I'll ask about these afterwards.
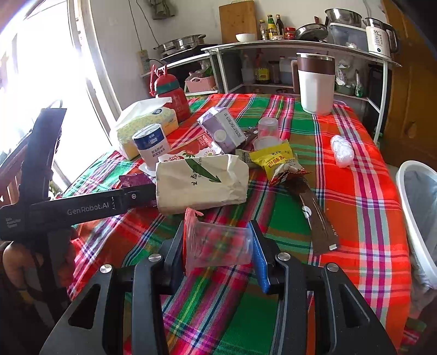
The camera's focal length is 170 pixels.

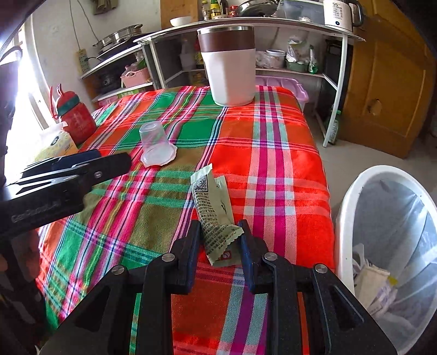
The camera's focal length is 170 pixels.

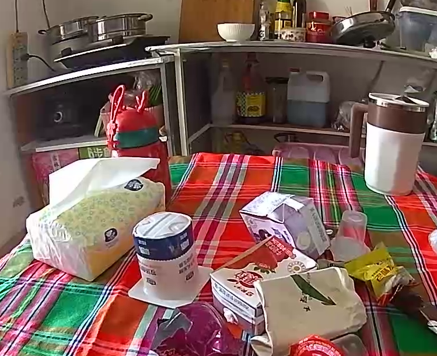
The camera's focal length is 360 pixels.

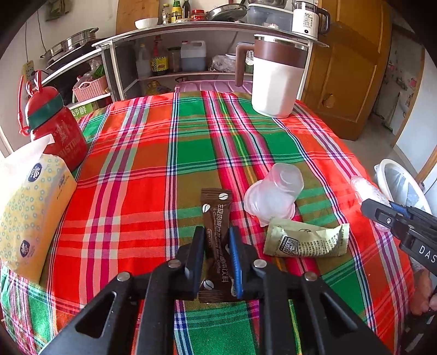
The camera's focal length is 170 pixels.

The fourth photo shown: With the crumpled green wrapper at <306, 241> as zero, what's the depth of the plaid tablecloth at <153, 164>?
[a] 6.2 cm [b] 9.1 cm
a
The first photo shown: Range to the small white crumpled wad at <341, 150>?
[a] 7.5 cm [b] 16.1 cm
b
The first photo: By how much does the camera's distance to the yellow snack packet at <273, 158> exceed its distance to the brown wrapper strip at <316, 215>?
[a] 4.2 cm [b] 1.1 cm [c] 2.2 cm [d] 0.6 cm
a
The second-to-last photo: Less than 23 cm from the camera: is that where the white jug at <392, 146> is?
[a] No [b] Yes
a
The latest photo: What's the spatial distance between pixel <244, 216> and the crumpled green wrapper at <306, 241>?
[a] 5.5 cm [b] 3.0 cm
a
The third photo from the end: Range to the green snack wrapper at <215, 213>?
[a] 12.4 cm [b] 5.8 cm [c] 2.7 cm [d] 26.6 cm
a
